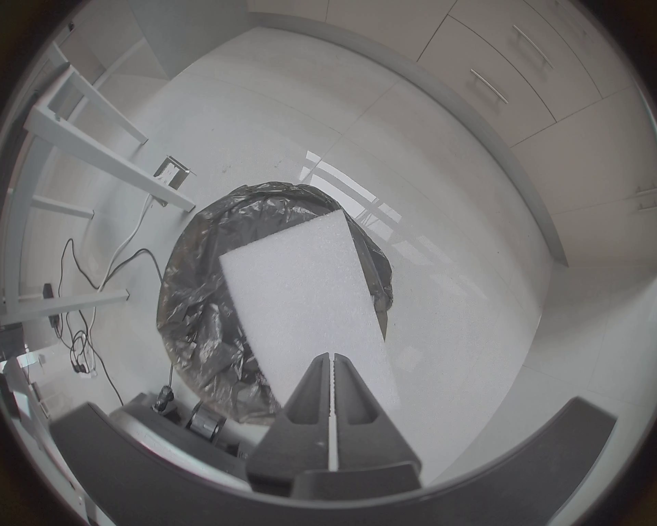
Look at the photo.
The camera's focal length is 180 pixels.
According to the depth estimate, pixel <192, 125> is 35.8 cm from the camera.
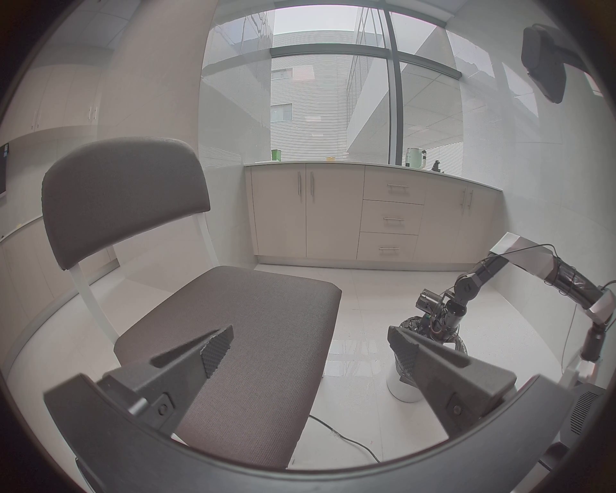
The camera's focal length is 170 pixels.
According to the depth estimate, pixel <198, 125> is 52.8 cm from the camera.
